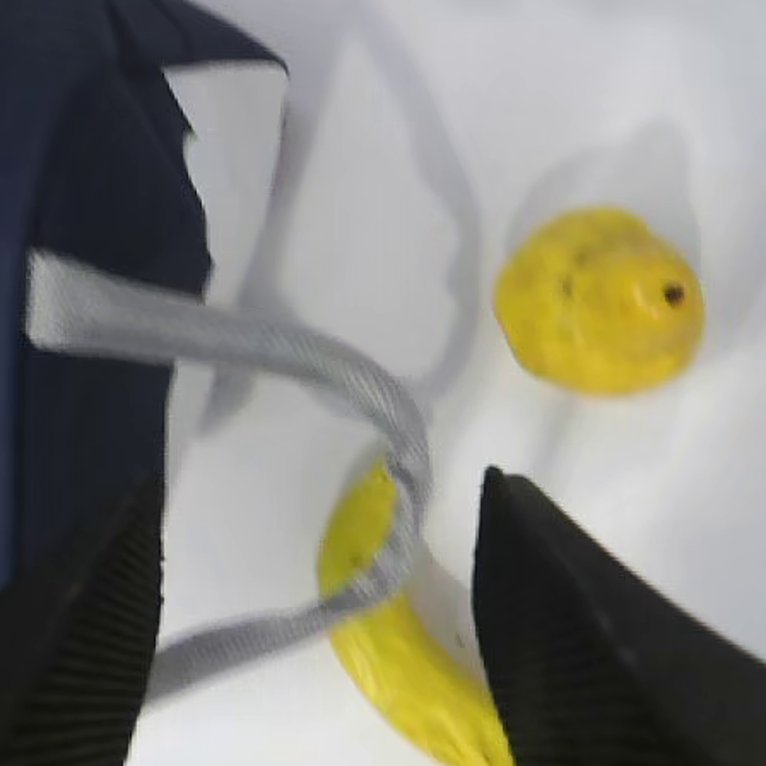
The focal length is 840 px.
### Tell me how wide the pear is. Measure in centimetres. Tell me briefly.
roughly 6.6 cm

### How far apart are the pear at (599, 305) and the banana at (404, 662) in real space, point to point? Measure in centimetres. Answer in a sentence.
It's about 14.7 cm.

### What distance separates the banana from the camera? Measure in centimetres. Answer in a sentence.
That's 31.0 cm.

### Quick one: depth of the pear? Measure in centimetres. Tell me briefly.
Close to 27.3 cm.

